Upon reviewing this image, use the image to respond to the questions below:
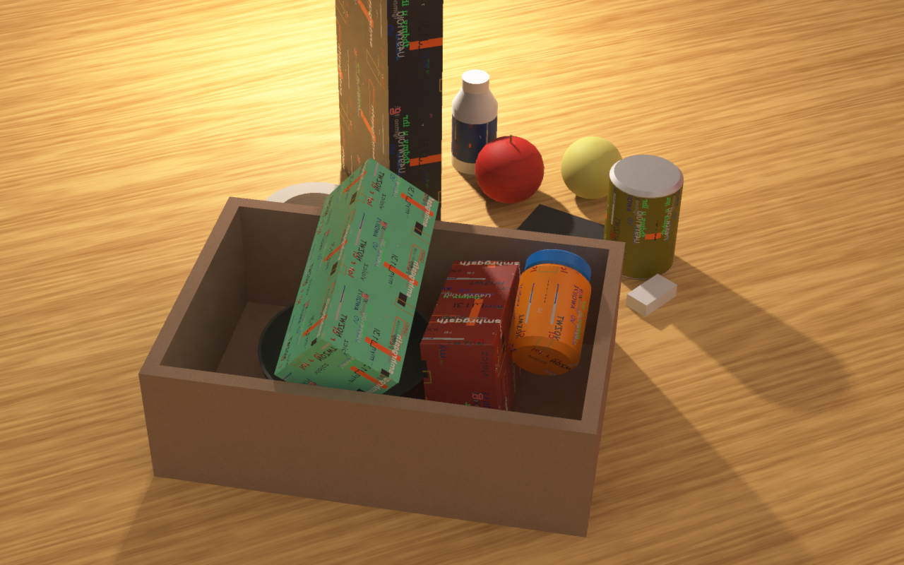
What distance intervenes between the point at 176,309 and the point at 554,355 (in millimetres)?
331

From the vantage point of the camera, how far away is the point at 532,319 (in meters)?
1.316

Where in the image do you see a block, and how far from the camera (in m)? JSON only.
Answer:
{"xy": [651, 295], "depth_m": 1.520}

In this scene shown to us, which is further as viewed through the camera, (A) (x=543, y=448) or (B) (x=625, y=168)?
(B) (x=625, y=168)

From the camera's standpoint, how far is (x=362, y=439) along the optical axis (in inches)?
49.66

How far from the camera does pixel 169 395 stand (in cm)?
127.0

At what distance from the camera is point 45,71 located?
1.875 meters

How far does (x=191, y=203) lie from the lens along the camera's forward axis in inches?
65.35

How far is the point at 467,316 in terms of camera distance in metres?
1.317

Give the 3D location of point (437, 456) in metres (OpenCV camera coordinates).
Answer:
(-0.012, 0.144, 1.258)

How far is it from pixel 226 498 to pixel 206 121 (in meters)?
0.614

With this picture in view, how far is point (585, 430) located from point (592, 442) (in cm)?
1.2

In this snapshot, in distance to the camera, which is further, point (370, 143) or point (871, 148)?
point (871, 148)

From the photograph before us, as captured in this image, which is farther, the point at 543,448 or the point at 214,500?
the point at 214,500

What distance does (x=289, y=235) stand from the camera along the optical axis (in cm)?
146.1

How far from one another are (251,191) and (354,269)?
0.440m

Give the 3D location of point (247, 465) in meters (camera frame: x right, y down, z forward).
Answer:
(-0.175, 0.156, 1.305)

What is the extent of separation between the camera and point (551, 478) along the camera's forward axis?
1250 millimetres

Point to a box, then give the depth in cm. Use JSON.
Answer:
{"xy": [360, 284], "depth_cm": 126.6}
